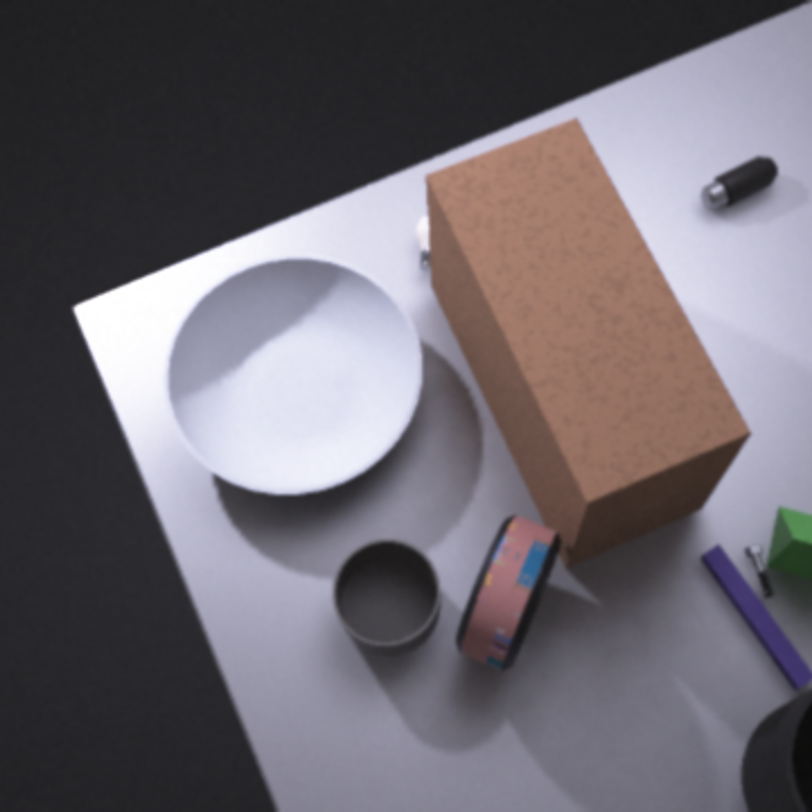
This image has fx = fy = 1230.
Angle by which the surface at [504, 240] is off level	0°
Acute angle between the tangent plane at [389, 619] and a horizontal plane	0°
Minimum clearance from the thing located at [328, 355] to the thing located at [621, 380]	0.027m
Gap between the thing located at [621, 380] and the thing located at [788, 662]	0.025m
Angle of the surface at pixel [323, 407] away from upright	90°
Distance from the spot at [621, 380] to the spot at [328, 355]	0.233m
